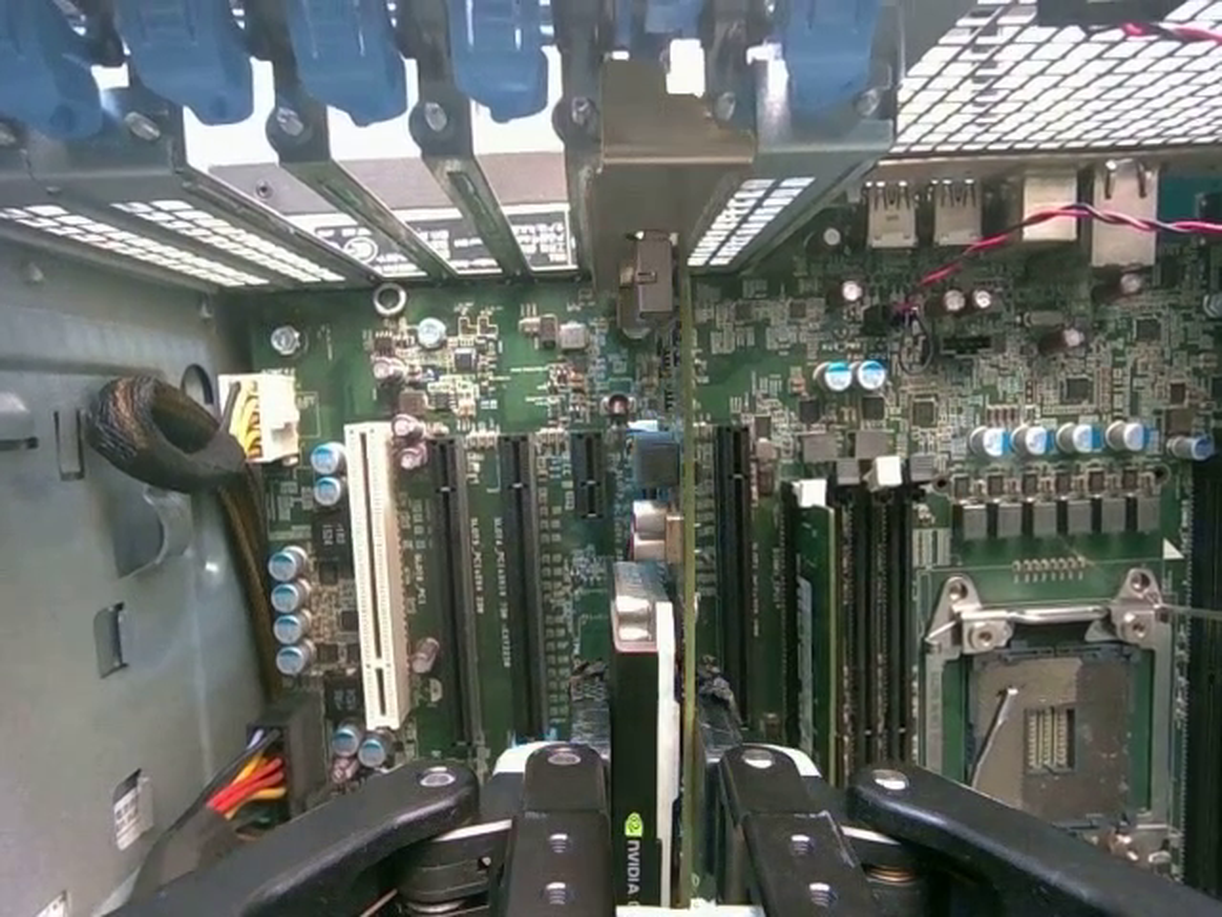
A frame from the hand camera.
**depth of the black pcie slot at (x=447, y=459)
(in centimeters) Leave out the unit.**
21.1

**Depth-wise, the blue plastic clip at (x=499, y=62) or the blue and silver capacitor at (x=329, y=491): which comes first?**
blue plastic clip

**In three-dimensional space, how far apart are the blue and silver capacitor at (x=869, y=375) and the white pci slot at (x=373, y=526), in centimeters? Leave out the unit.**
14.5

